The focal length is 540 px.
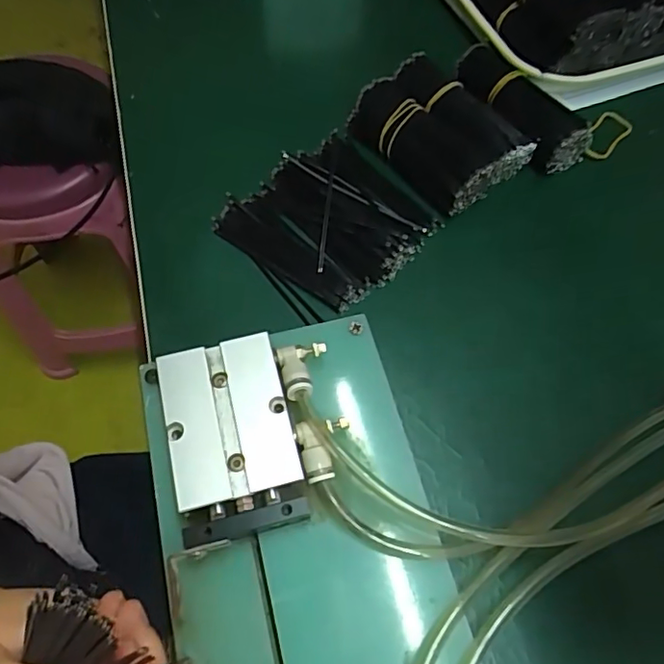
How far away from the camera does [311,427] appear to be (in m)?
0.248

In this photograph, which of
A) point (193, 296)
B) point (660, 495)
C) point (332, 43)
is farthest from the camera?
point (332, 43)

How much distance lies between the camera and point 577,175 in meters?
0.368

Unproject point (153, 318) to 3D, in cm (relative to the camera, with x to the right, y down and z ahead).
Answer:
(-10.2, -0.8, 30.8)

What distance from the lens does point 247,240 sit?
33.0 centimetres

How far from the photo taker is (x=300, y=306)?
31.5 cm

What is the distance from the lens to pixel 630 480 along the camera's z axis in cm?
26.1

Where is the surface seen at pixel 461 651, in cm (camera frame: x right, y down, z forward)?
(5.4, 13.3, 22.4)

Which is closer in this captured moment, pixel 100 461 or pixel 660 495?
pixel 660 495

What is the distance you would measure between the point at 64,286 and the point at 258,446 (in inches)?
42.91

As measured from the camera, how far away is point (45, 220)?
2.386ft

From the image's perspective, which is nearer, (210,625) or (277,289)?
(210,625)

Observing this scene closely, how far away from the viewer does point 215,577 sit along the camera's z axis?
0.768ft

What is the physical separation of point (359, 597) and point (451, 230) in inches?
8.51

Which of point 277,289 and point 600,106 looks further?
point 600,106

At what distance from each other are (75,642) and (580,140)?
0.378 meters

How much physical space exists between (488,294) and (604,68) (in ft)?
0.672

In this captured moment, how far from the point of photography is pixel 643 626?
0.808 ft

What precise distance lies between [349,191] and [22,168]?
0.574 metres

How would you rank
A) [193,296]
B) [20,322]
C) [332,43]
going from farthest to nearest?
[20,322] > [332,43] > [193,296]

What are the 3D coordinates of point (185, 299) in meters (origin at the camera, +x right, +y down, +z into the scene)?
(-0.085, -0.019, 0.315)

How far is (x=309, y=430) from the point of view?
0.812 ft

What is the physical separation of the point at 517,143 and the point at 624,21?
0.124 metres
